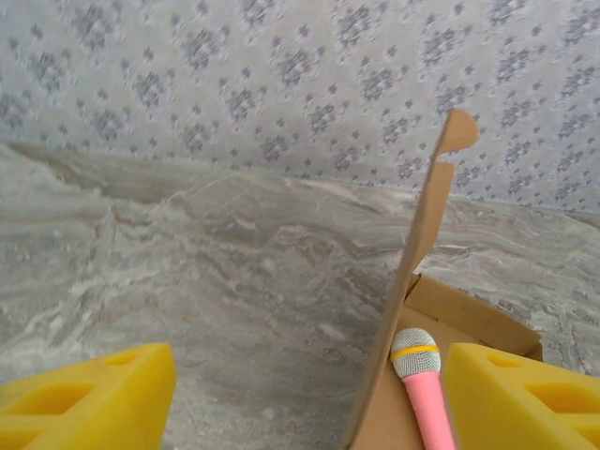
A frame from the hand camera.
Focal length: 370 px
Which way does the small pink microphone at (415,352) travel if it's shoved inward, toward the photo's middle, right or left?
Left.
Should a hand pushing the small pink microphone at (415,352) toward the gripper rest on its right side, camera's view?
Yes.
